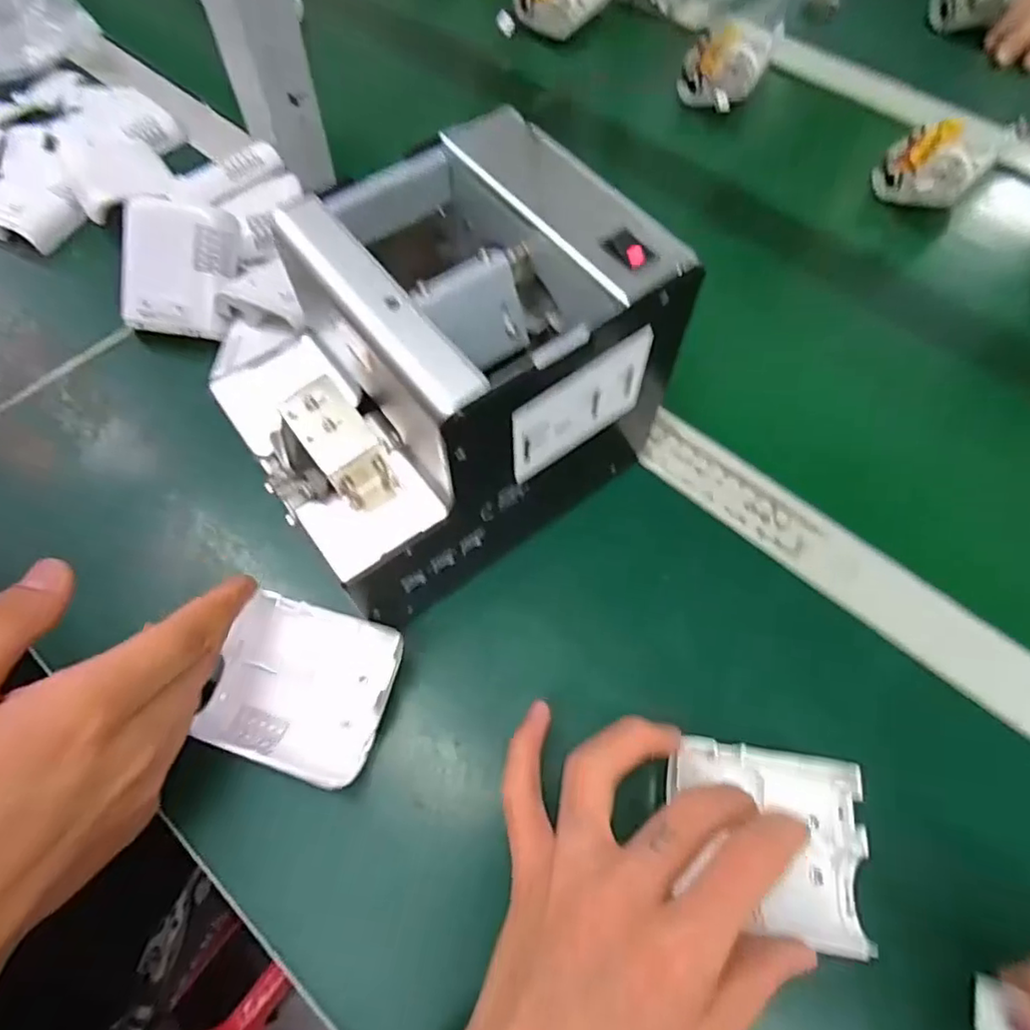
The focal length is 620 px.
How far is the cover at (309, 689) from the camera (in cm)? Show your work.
Opposite edges: (221, 653), (383, 716)
True size ≈ 8.1 cm
Apparent size = √((383 - 221)² + (716 - 653)²) = 174 px
Depth = focal length × true size / apparent size = 620 × 8.1 / 174 = 28.9 cm
